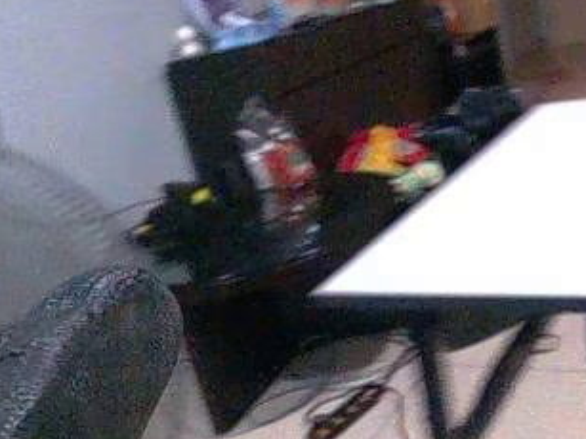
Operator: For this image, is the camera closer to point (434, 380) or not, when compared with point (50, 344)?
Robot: no
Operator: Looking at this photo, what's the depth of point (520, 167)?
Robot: about 0.927 m
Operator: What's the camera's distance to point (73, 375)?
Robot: about 0.075 m
